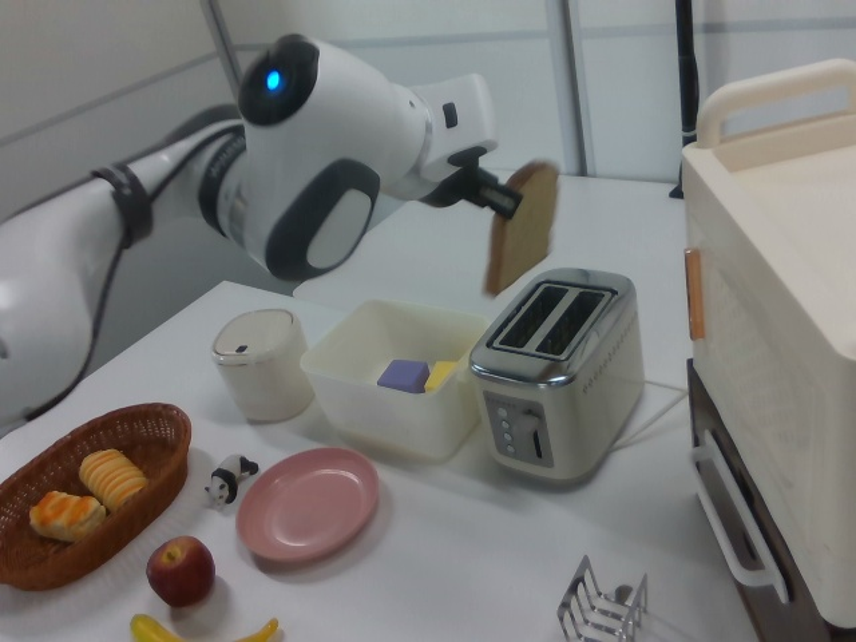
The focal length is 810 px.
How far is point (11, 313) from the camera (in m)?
0.489
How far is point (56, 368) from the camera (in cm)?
51.1
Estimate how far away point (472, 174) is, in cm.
74.3
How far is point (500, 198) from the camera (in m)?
0.769
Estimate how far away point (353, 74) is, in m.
0.588
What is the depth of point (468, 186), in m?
0.746
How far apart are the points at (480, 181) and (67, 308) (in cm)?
38.7
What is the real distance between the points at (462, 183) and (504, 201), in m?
0.054
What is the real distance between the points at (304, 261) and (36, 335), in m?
0.200
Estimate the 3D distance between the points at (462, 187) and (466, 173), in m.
0.014
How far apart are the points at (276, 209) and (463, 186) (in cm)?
20.3
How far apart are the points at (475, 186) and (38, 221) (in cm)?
37.1
